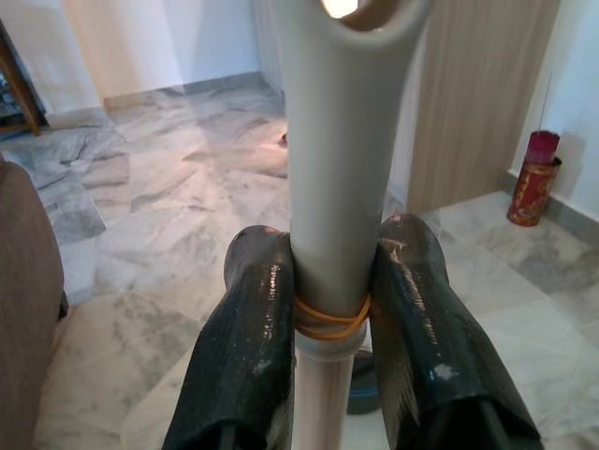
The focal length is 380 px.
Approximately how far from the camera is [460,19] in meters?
0.988

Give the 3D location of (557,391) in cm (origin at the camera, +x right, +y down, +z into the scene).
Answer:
(55.9, 37.3, 83.4)

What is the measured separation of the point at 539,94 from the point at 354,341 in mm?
1404

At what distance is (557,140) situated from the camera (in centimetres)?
111.9

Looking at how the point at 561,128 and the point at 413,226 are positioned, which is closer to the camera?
the point at 413,226

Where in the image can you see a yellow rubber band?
(328, 335)

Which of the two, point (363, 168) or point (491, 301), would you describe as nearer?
point (363, 168)

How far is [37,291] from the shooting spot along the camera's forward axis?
2.789 feet

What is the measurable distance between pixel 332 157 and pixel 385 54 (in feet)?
0.059

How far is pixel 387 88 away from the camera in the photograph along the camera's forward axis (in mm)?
61

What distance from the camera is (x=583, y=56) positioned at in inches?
41.52

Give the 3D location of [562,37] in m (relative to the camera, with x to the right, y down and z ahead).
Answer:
(0.746, -0.524, 1.098)

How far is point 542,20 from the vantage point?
107.0cm

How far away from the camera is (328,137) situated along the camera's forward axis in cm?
6.4

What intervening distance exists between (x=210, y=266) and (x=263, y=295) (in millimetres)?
1184

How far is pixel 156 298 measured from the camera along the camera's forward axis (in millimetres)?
1120

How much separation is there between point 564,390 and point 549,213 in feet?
2.092

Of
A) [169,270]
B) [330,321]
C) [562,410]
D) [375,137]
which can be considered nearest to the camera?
[375,137]
